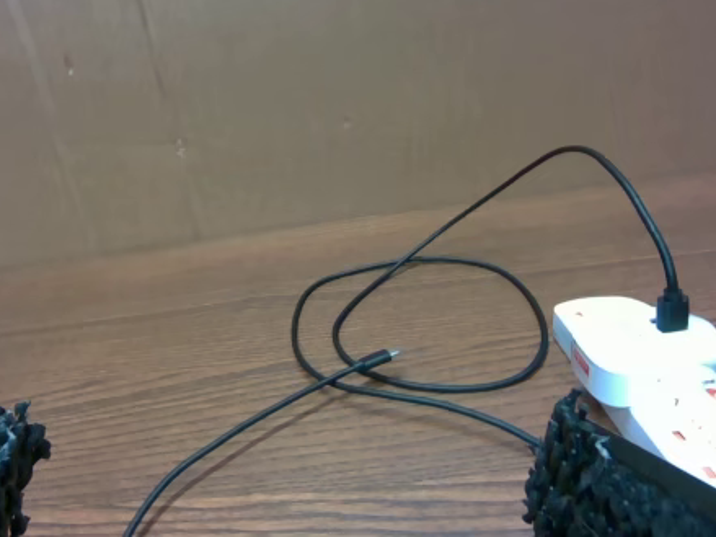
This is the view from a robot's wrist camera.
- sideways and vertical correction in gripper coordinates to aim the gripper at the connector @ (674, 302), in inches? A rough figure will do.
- 8 in right, 3 in down
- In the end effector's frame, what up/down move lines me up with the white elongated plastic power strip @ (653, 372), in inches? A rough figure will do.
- 4 in down
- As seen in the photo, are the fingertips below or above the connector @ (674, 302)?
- Below
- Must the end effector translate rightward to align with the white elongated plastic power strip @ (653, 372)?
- Yes
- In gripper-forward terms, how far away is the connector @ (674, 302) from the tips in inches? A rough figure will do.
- Approximately 6 in
